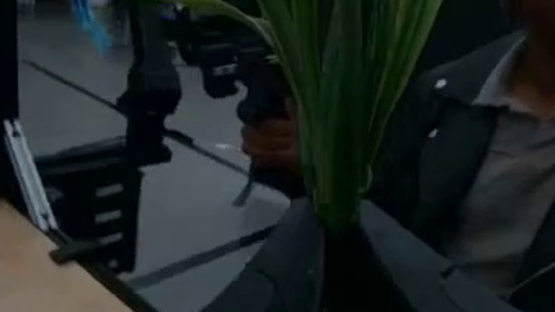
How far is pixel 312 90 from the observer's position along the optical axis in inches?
3.33

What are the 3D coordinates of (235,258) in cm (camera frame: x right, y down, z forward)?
(-17.0, 42.2, 220.6)

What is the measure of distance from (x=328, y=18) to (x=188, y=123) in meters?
3.63

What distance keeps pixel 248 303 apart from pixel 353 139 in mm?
33

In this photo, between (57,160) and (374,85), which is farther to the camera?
(57,160)

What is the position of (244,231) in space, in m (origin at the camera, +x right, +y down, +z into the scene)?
(-0.150, 0.340, 2.433)

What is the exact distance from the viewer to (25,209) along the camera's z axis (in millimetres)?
703

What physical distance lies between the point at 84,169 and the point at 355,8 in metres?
0.80

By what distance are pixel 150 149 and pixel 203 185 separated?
1.96m

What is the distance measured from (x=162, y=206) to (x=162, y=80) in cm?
176.1

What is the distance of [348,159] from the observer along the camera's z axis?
0.285 ft

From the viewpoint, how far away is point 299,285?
0.229 ft

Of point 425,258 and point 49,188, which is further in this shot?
point 49,188

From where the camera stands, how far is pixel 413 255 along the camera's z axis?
0.258 feet

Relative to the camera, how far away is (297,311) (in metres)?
0.06

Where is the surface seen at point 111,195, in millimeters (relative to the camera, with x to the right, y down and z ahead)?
(-265, 62, 858)

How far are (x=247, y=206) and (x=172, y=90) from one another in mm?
1847

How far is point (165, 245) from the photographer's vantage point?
221.7cm

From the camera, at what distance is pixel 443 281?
0.07 m

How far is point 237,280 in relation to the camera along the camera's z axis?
0.235 feet
